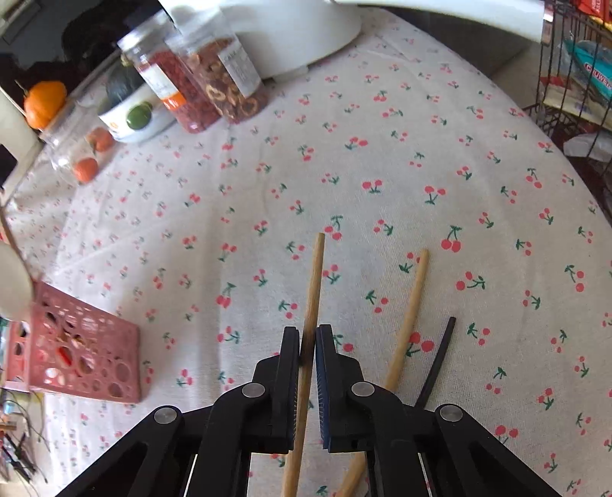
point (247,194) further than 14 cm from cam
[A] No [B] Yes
B
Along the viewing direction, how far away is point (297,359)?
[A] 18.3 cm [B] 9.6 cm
B
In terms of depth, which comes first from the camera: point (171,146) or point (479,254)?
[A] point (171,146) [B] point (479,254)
B
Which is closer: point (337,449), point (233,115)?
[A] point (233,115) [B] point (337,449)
B
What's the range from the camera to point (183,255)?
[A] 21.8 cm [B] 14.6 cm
A
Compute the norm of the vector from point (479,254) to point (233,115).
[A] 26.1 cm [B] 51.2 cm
A
